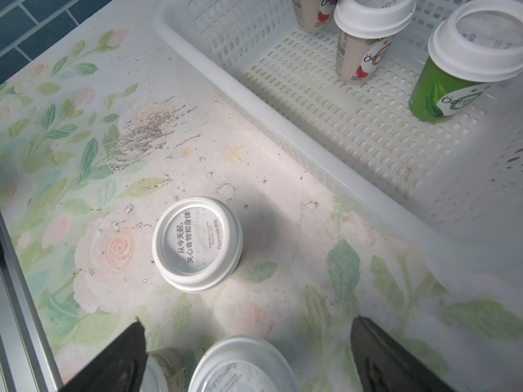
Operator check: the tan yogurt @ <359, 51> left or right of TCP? right
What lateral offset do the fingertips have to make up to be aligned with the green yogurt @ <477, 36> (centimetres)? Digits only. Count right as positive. 19.0
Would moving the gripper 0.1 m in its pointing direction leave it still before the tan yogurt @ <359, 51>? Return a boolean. true
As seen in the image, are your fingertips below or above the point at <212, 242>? below
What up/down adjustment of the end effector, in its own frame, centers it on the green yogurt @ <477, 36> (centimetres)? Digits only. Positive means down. -12.1
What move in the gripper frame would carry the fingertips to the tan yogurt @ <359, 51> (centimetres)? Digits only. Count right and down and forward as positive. 11.7, -11.6, 20.7
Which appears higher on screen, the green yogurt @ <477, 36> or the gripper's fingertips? the green yogurt @ <477, 36>
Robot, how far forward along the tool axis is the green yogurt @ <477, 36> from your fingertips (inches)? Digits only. 6.2
